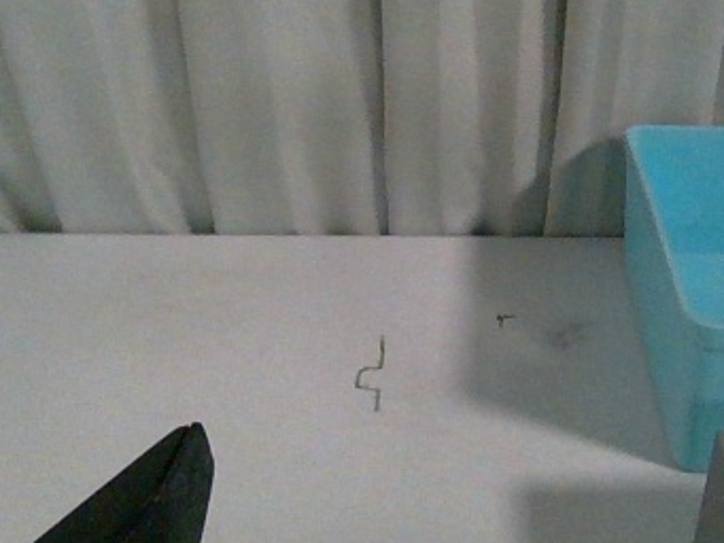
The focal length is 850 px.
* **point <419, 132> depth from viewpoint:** 0.599 metres
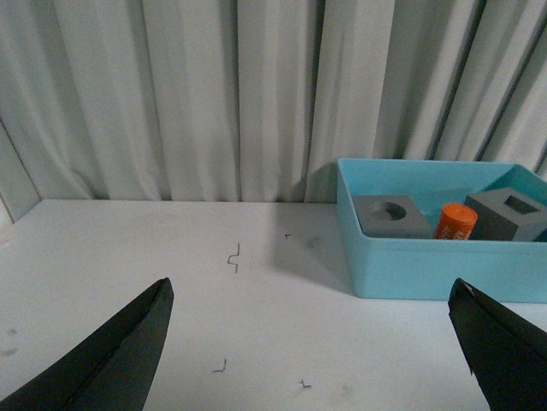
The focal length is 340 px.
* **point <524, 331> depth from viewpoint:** 0.076 metres
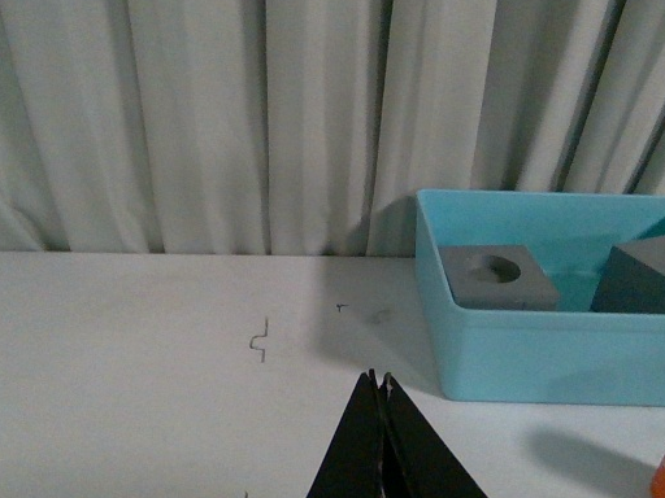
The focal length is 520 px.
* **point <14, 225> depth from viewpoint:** 0.623 metres
